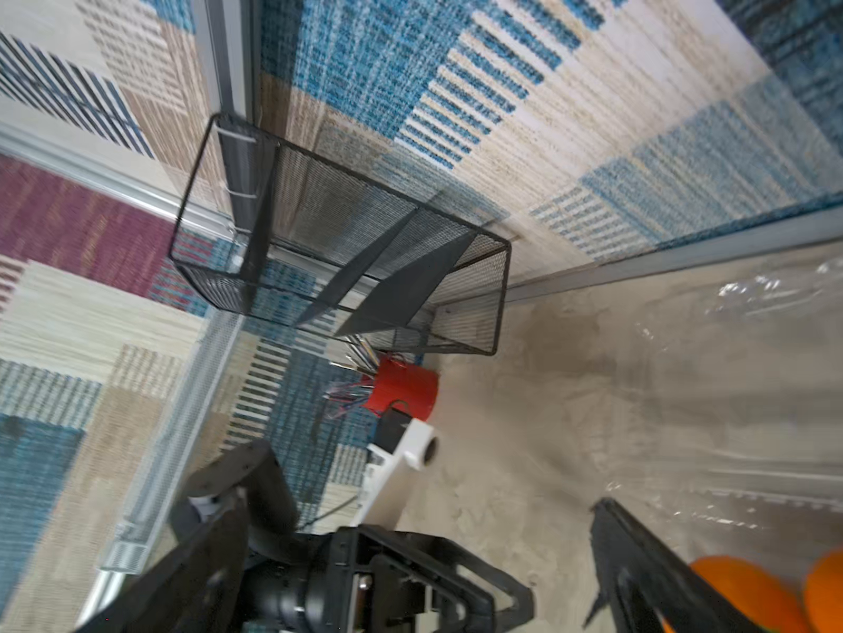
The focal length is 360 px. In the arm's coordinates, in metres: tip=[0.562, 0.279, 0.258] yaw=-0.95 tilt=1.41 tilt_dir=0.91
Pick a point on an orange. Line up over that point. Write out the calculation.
Orange: pixel (757, 594)
Where the gripper would land: (827, 603)
Gap right in the picture ≈ -0.013 m
Gap up in the picture ≈ 0.002 m
Picture right, in the arm's axes = (cos(yaw), sin(yaw)) = (cos(-0.95), sin(-0.95)) = (0.582, -0.813)
Picture up, in the arm's axes = (-sin(yaw), cos(yaw)) = (0.813, 0.582)
Move = gap right × picture right + gap up × picture up = -0.013 × (0.582, -0.813) + 0.002 × (0.813, 0.582) = (-0.006, 0.012) m
New position = tip + move = (0.562, 0.279) + (-0.006, 0.012) = (0.556, 0.291) m
Distance to move = √((-0.006)² + 0.012²) = 0.013 m
Lined up before moving (within 0.02 m)? 0.013 < 0.02, so yes
